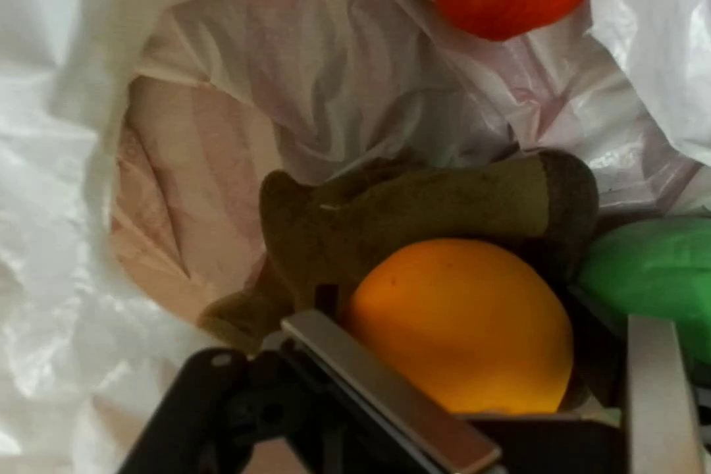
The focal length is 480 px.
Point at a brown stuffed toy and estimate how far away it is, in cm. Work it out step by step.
Pixel: (517, 203)
Edges: (266, 261), (594, 185)
Span in the image = sqrt((594 - 266)**2 + (261 - 185)**2) = 337 px
True span ~ 11.7 cm
Depth = focal length * true span / span in the image = 480 * 11.7 / 337 = 16.7 cm
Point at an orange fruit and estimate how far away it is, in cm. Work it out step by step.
Pixel: (455, 313)
Edges: (386, 259), (563, 395)
Span in the image = sqrt((563 - 386)**2 + (395 - 259)**2) = 223 px
True span ~ 6.1 cm
Depth = focal length * true span / span in the image = 480 * 6.1 / 223 = 13.1 cm
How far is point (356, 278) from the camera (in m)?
0.17
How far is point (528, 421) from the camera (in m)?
0.09
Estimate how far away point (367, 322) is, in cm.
13.5
